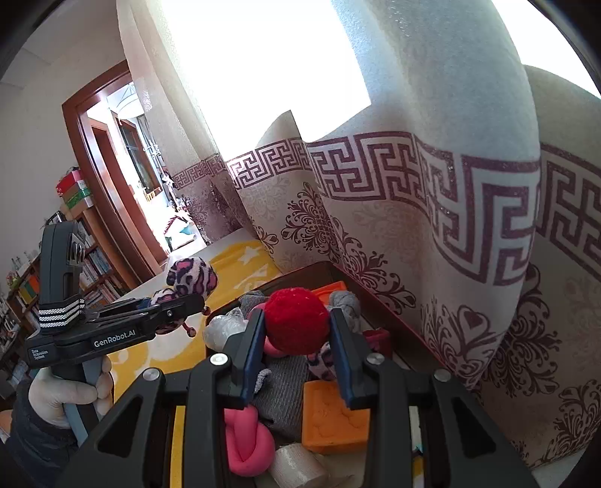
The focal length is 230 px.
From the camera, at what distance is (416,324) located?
7.37 inches

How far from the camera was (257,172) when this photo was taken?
0.319 metres

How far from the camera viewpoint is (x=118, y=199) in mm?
1484

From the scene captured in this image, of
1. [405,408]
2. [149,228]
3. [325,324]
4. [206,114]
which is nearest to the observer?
[405,408]

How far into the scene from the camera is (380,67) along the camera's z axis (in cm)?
8.7

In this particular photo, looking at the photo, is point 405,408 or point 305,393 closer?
point 405,408

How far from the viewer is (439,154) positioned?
6.4 centimetres

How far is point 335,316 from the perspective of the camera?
109 mm

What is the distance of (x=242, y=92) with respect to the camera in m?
0.257

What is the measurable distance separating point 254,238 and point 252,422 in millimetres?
505

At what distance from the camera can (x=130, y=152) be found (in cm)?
299.9

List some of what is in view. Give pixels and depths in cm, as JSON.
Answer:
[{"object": "container", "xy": [336, 272], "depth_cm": 27.8}, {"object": "box", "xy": [379, 303], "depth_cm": 19.9}]

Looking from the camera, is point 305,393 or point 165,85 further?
point 165,85

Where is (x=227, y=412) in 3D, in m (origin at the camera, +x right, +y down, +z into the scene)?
(-0.053, 0.121, 0.143)

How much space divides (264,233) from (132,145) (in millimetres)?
4685

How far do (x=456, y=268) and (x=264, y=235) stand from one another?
1.051ft

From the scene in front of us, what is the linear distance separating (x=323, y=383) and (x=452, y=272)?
120mm

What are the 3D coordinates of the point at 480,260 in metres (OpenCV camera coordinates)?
(0.069, 0.002, 0.066)
